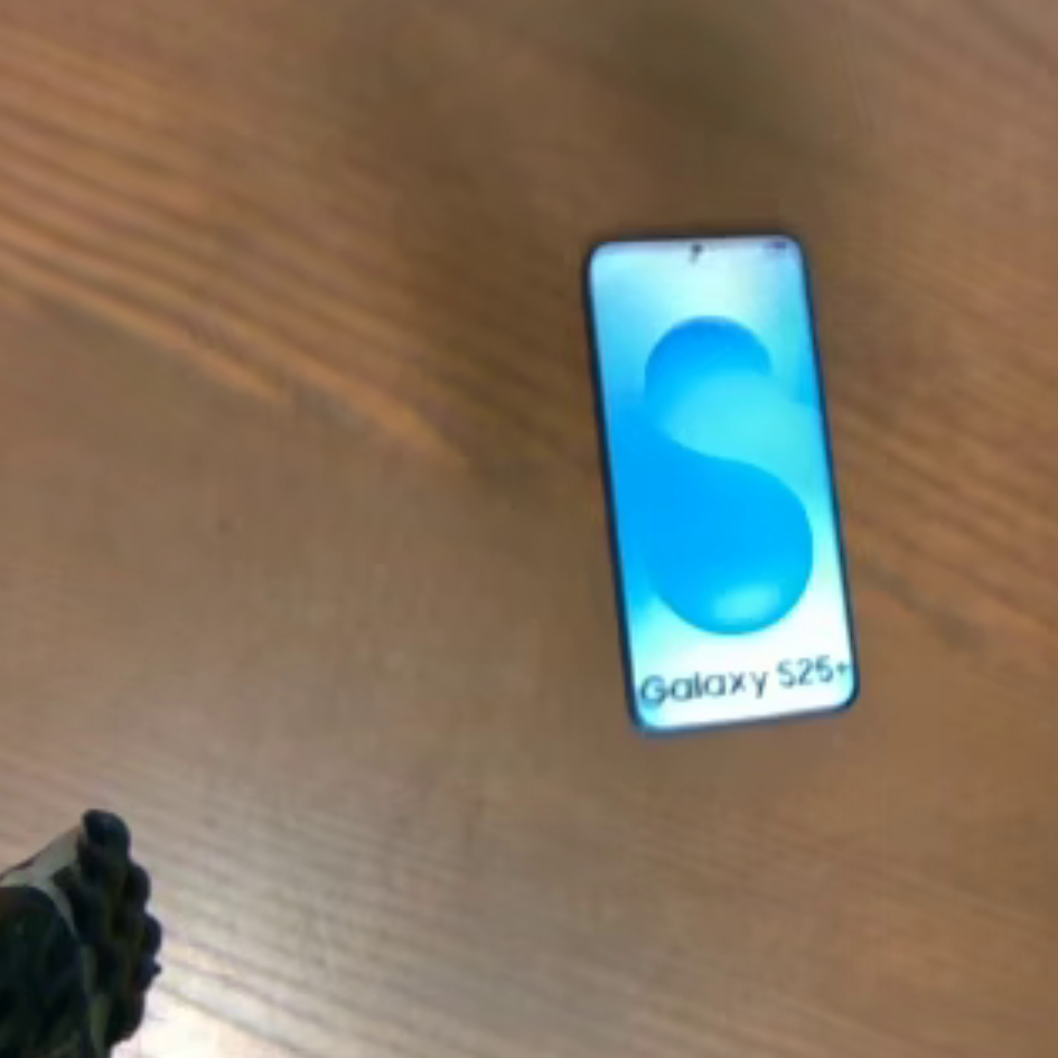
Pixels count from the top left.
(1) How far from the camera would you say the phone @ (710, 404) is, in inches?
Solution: 13.8 in.
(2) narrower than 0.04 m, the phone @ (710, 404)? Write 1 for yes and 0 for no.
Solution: 0
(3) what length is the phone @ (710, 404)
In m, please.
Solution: That's around 0.155 m.
